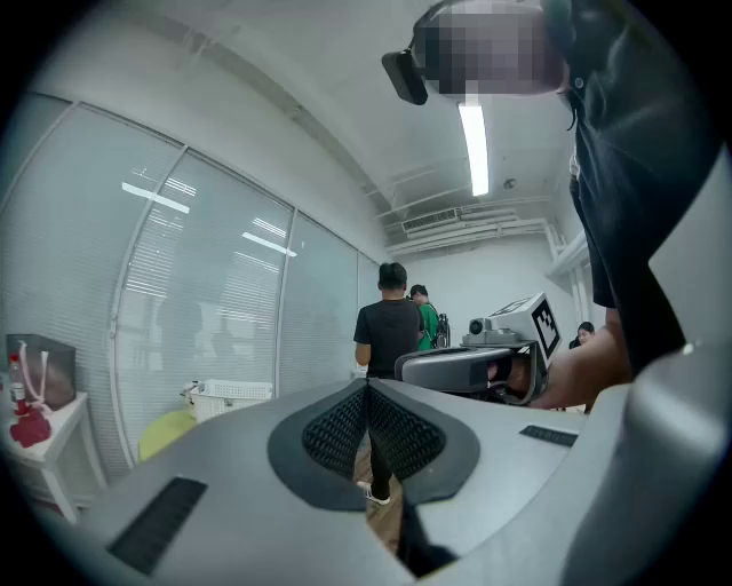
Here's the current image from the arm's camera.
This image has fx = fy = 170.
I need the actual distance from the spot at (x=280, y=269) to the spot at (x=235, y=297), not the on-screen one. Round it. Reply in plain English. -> About 43cm.
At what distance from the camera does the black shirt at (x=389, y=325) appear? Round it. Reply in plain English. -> The depth is 97cm.
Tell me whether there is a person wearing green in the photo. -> Yes, there is
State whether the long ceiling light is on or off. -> On
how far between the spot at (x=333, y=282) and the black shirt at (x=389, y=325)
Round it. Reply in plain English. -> Somewhere around 102cm.
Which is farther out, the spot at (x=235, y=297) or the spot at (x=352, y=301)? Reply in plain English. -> The spot at (x=352, y=301) lies farther out.
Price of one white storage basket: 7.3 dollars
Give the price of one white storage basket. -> 7.3 dollars
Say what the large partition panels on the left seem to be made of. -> They seem to be made of glass, with blinds visible in them.
